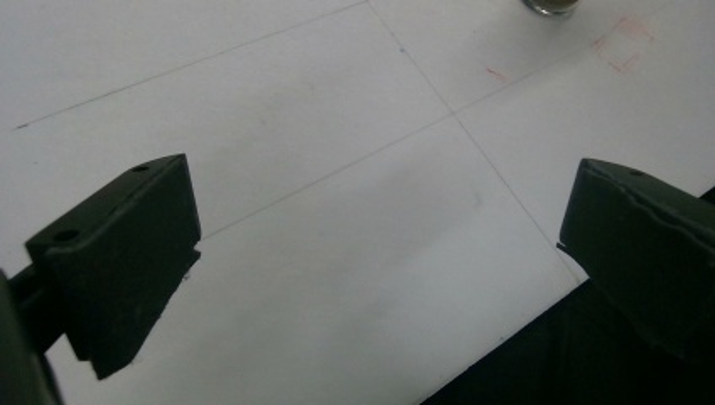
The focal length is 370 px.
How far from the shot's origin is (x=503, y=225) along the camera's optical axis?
18.3 cm

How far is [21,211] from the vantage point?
158 millimetres

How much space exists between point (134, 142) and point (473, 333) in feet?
0.600

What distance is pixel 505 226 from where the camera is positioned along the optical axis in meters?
0.183

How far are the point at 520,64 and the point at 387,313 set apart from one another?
0.168 metres

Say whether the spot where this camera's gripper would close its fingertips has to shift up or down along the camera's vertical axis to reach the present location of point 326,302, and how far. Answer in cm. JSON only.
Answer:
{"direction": "down", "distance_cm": 4.8}

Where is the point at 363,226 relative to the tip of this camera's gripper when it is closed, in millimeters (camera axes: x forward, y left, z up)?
(67, 2, -16)

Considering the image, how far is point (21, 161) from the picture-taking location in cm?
16.6

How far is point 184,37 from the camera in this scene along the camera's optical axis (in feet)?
0.663

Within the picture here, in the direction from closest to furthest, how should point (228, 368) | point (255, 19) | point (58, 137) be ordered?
point (228, 368) < point (58, 137) < point (255, 19)

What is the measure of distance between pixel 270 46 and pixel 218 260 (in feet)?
0.404

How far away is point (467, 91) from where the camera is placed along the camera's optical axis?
0.209m

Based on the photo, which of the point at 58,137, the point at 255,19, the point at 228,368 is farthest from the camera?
the point at 255,19

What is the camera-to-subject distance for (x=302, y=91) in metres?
0.198

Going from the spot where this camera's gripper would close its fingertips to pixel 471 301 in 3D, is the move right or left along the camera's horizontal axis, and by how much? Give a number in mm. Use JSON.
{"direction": "right", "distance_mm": 47}

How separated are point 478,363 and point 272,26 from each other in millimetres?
207

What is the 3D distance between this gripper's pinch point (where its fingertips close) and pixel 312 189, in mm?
76

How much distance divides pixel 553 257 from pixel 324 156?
0.124m

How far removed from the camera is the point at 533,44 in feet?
0.746

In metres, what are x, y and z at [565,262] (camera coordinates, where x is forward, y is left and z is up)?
(0.180, -0.103, -0.029)

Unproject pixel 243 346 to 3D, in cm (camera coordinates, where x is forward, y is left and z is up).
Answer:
(15.0, 4.7, -5.9)

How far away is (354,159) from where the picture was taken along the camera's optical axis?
7.35 inches

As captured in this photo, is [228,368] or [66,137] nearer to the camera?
[228,368]

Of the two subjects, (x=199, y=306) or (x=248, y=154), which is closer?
(x=199, y=306)

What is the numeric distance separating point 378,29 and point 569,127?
12.5 centimetres

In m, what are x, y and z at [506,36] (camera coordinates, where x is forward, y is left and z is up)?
(0.227, -0.093, 0.104)

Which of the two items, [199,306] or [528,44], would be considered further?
[528,44]
